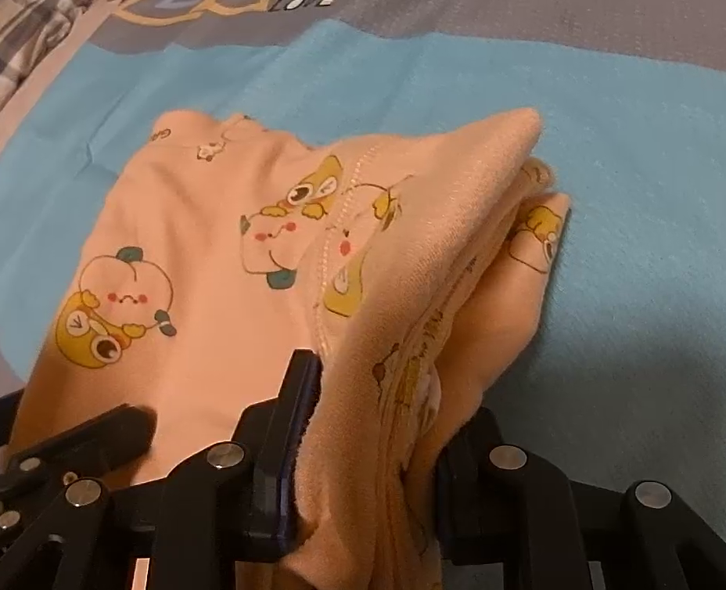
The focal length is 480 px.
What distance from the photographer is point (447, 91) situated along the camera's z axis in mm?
189

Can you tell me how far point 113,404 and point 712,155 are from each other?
23.1 cm

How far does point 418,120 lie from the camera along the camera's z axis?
187mm

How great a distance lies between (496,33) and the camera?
7.71 inches

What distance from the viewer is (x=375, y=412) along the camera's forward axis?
0.080 m

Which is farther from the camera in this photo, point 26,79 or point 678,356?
point 26,79

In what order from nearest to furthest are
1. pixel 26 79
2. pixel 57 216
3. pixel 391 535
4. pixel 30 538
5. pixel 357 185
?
pixel 30 538 → pixel 391 535 → pixel 357 185 → pixel 57 216 → pixel 26 79

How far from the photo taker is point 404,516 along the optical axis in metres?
0.083

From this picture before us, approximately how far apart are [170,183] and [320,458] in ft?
0.466

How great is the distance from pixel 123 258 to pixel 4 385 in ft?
0.456

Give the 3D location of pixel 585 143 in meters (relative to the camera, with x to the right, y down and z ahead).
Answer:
(0.080, -0.053, 0.153)

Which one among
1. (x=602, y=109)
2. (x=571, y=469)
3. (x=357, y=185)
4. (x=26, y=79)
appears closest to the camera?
(x=571, y=469)

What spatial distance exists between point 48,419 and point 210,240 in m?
0.093

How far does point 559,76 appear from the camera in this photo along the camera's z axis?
0.564 ft

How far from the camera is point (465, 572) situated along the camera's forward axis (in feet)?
0.352

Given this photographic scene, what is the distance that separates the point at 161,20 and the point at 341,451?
46.3 centimetres

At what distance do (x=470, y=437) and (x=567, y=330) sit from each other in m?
0.058

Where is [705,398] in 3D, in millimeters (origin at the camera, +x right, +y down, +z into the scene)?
(90, 30, 103)

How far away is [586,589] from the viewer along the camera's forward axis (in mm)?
51

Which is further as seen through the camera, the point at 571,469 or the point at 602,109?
the point at 602,109

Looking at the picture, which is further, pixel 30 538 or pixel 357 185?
pixel 357 185

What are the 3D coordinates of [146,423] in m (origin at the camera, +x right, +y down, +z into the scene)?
(-0.073, 0.045, 0.148)

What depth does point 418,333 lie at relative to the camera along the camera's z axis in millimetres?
89
